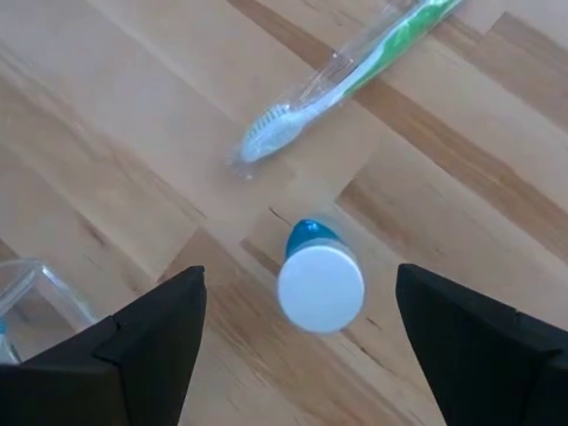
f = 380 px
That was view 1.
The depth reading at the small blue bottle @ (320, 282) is 9.8 centimeters.
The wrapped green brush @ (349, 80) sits 17.1 centimeters from the camera.
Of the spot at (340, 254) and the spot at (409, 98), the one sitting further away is the spot at (409, 98).
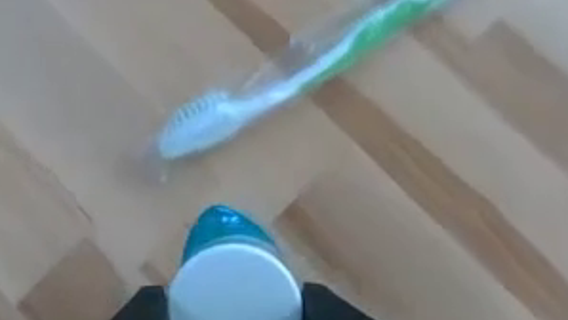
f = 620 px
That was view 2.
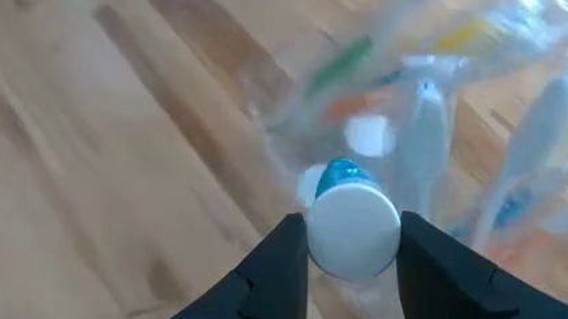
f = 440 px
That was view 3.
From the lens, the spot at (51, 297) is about 29.1 centimeters away.
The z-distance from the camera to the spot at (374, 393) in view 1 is 18.6 centimeters.
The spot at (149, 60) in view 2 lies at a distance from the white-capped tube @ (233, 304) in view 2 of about 15.8 centimeters.
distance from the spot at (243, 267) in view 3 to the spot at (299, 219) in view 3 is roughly 2.7 centimeters
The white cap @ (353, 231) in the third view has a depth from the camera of 9.9 centimeters.
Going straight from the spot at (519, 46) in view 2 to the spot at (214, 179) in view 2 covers 12.2 centimeters.
